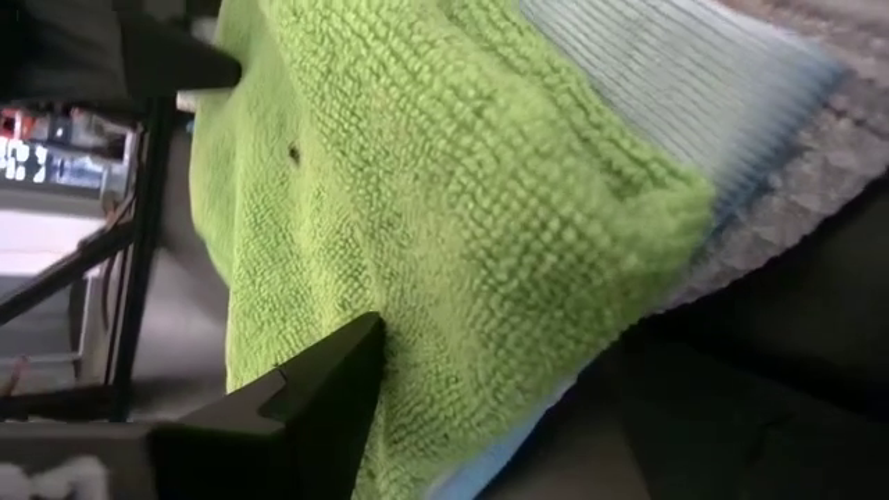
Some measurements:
The distance separating the green towel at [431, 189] from the fingertips is 38 mm.
